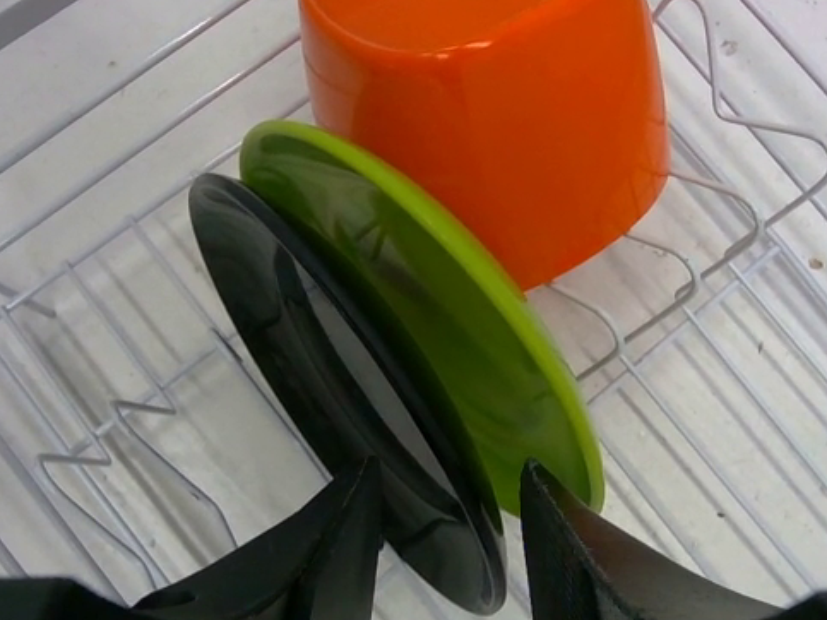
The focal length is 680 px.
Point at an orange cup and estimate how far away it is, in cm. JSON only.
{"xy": [497, 74], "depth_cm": 15.9}
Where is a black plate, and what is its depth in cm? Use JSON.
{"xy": [360, 391], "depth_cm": 16.5}
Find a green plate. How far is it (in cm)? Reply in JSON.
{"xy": [375, 223], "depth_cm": 14.9}
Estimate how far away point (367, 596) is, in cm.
12.9
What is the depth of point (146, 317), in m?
0.28
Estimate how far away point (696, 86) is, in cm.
30.0
